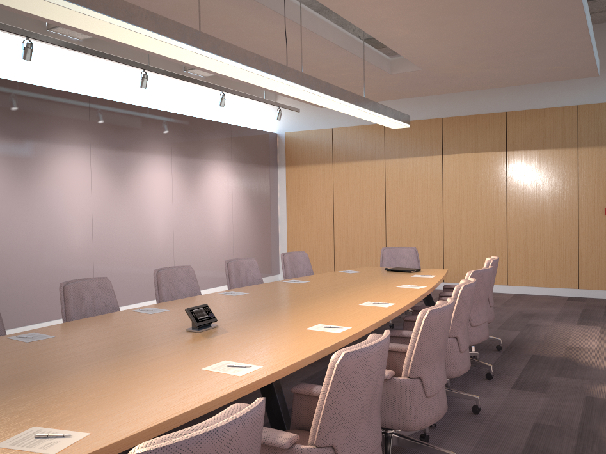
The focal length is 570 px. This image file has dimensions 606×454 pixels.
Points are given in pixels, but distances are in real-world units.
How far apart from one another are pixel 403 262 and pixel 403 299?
2.98m

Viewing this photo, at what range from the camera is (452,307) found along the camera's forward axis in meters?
3.11

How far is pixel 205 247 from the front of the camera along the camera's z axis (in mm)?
9728

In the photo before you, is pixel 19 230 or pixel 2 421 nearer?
pixel 2 421

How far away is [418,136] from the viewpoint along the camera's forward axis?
10.2 m

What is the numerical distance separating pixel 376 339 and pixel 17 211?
5.81 m

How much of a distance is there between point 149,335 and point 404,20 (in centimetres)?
338

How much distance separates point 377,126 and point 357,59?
14.6 ft

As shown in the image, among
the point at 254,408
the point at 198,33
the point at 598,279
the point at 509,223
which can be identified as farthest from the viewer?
the point at 509,223

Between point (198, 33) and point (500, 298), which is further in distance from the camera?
point (500, 298)

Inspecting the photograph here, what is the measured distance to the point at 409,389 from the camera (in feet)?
9.54

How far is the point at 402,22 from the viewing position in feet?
16.2

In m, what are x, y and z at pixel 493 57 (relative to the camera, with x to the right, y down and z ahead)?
(2.08, -1.85, 6.14)

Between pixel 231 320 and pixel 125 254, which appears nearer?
pixel 231 320

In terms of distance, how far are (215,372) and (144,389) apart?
0.33 metres

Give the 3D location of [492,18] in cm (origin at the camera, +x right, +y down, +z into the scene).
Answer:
(163, -180, 486)

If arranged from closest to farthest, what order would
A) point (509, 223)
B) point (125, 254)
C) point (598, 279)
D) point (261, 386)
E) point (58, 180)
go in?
point (261, 386)
point (58, 180)
point (125, 254)
point (598, 279)
point (509, 223)

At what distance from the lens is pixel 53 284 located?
23.6ft

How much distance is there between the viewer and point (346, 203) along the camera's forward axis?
10.9 meters

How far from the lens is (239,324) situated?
3.61m

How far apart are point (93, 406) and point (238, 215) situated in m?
8.45

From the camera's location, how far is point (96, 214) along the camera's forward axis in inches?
305

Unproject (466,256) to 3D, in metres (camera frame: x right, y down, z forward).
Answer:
(2.85, 0.52, 9.82)
